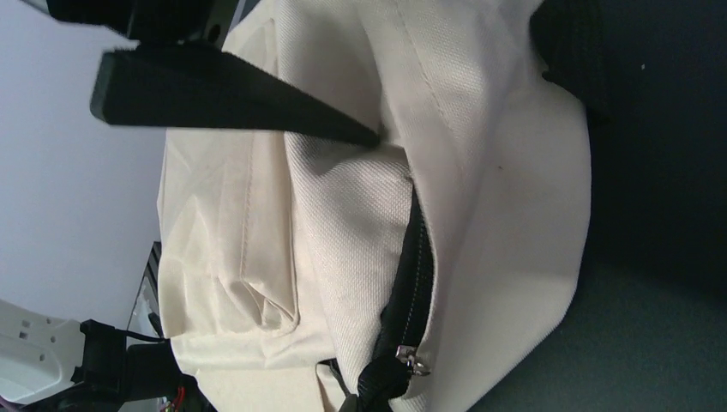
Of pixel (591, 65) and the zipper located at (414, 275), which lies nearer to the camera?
the zipper located at (414, 275)

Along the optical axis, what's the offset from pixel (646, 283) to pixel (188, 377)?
around 11.2 inches

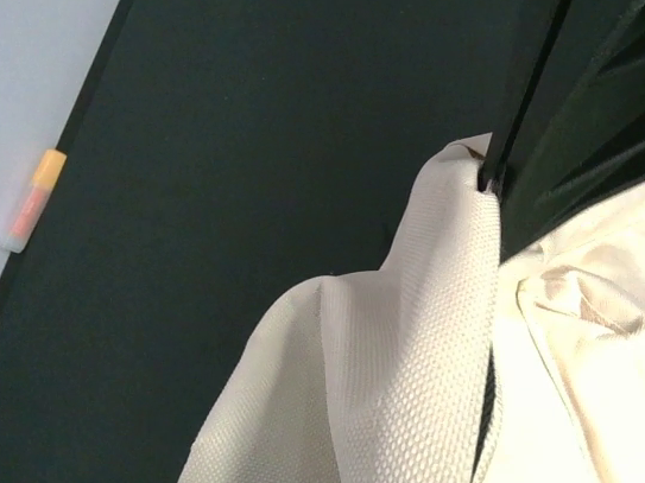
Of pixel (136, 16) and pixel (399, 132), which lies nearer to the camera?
pixel (399, 132)

